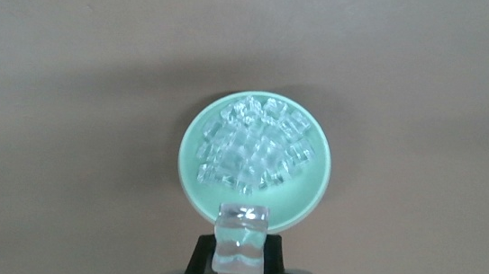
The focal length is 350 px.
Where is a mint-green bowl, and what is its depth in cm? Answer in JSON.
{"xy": [291, 199], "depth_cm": 33.6}
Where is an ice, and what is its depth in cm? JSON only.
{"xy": [240, 226], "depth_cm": 15.8}
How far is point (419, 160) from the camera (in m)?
0.363
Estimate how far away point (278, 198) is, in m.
0.346
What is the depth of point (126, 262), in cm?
39.3
